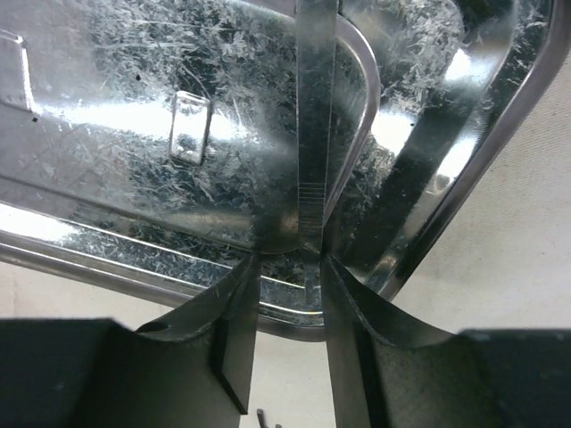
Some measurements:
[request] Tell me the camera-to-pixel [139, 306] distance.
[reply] About 17.6 cm.
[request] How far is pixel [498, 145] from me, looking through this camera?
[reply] About 11.0 cm.
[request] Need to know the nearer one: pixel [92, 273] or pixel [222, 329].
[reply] Pixel [222, 329].
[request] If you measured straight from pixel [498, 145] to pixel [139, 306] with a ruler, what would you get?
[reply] About 17.1 cm.
